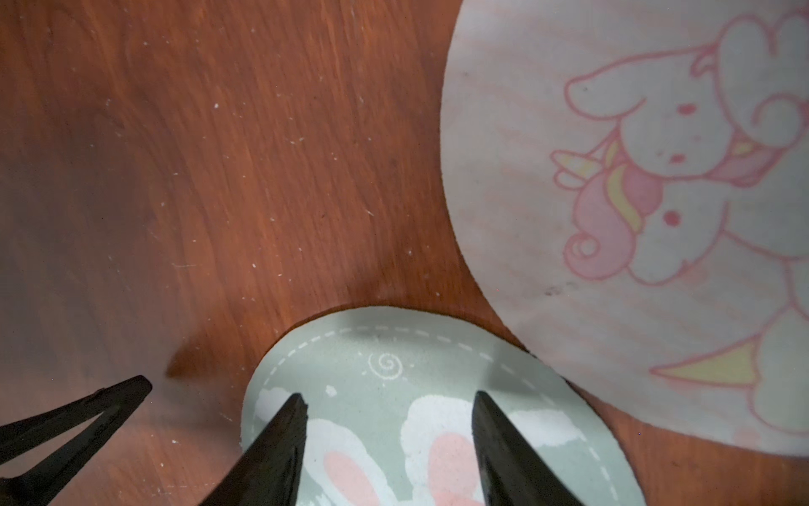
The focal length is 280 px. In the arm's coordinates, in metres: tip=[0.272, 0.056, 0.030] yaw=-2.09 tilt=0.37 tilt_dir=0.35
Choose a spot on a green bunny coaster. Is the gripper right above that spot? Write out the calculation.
Green bunny coaster: at (384, 363)
Going straight down, the gripper lands at: (409, 371)
Offset right in the image ≈ -0.010 m
Offset up in the image ≈ 0.001 m
Image right, in the arm's axes = (cos(yaw), sin(yaw)) = (cos(-2.09), sin(-2.09)) = (-0.496, -0.868)
Image up, in the arm's axes = (-sin(yaw), cos(yaw)) = (0.868, -0.496)
Move = offset right * image right + offset up * image up = -0.010 * (-0.496, -0.868) + 0.001 * (0.868, -0.496) = (0.006, 0.008) m
Goal = tip + move = (0.272, 0.056) + (0.006, 0.008) = (0.278, 0.064) m
Length of the move = sqrt(0.006^2 + 0.008^2) = 0.010 m
Lined up (within 0.02 m)? 0.010 < 0.02, so yes
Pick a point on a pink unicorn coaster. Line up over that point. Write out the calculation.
Pink unicorn coaster: at (656, 175)
Going straight down, the gripper lands at: (409, 371)
Offset right in the image ≈ 0.069 m
Offset up in the image ≈ 0.072 m
Image right, in the arm's axes = (cos(yaw), sin(yaw)) = (cos(-2.09), sin(-2.09)) = (-0.496, -0.868)
Image up, in the arm's axes = (-sin(yaw), cos(yaw)) = (0.868, -0.496)
Move = offset right * image right + offset up * image up = 0.069 * (-0.496, -0.868) + 0.072 * (0.868, -0.496) = (0.028, -0.096) m
Goal = tip + move = (0.272, 0.056) + (0.028, -0.096) = (0.300, -0.040) m
Length of the move = sqrt(0.028^2 + (-0.096)^2) = 0.100 m
Lined up before moving (within 0.02 m)? 0.100 >= 0.02, so no
